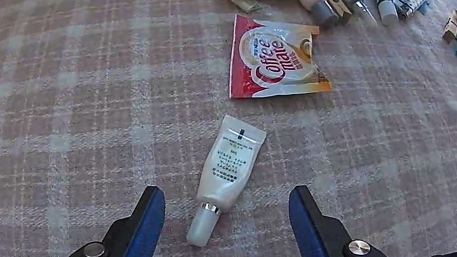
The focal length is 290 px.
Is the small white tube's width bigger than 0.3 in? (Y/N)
Y
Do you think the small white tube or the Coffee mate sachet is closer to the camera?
small white tube
